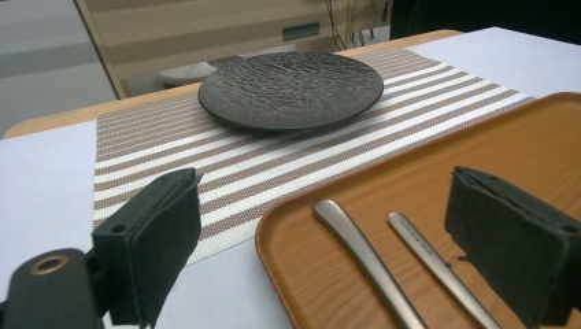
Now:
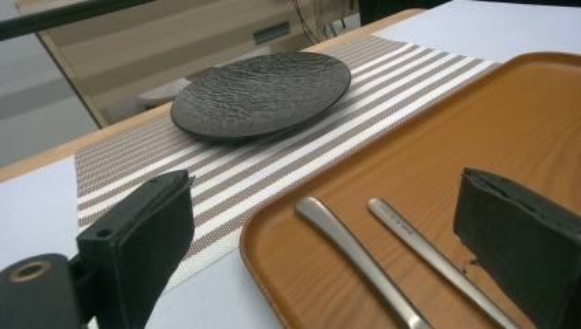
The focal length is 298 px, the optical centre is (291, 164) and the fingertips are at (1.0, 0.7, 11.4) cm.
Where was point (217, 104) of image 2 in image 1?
[244, 93]
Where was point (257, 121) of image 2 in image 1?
[284, 116]
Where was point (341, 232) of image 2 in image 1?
[359, 240]
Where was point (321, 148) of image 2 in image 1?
[345, 153]
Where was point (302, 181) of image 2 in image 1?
[323, 183]
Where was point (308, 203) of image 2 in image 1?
[328, 206]
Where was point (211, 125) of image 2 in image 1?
[237, 112]
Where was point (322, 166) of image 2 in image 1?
[345, 171]
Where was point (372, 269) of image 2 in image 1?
[386, 282]
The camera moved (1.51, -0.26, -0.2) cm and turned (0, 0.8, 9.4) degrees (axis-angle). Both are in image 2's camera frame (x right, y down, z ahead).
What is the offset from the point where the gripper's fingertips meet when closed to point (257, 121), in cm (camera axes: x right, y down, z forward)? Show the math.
Match in image 1: (284, 116)
Lens distortion: small
With the camera's turn undone = (284, 116) rotated by (0, -0.8, -9.4) degrees = (272, 118)
Shift in x = 272 - 257 = 15 px
Pixels from centre = 272 - 291 = -19 px
Depth = (focal length · move right - pixels from centre · move ahead) / shift = (298 · 1.51 - (-19) · (-0.2)) / 15 = (449.98 - 3.8) / 15 = 446.18 / 15 = 29.7 cm
Right of the camera = (x - centre x) · depth / focal length = (257 - 291) · 29.7 / 298 = -3.4 cm
Down from the camera = (y - centre y) · depth / focal length = (121 - 164) · 29.7 / 298 = -4.3 cm
Offset = (right, down, depth) - fingertips = (-3.4, -4.3, 29.7) - (1.0, 0.7, 11.4) = (-4.4, -5.0, 18.3) cm
Would the fingertips close on that exact spot? no
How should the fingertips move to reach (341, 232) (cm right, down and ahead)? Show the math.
Match in image 1: (359, 240)
Lens distortion: small
With the camera's turn undone = (359, 240) rotated by (0, -0.8, -9.4) degrees = (366, 228)
Shift in x = 366 - 341 = 25 px
Pixels from centre = 366 - 291 = 75 px
Depth = (focal length · move right - pixels from centre · move ahead) / shift = (298 · 1.51 - 75 · (-0.2)) / 25 = (449.98 - (-15)) / 25 = 464.98 / 25 = 18.6 cm
Right of the camera = (x - centre x) · depth / focal length = (341 - 291) · 18.6 / 298 = 3.1 cm
Down from the camera = (y - centre y) · depth / focal length = (232 - 164) · 18.6 / 298 = 4.2 cm
Offset = (right, down, depth) - fingertips = (3.1, 4.2, 18.6) - (1.0, 0.7, 11.4) = (2.1, 3.5, 7.2) cm
Would the fingertips close on that exact spot? no
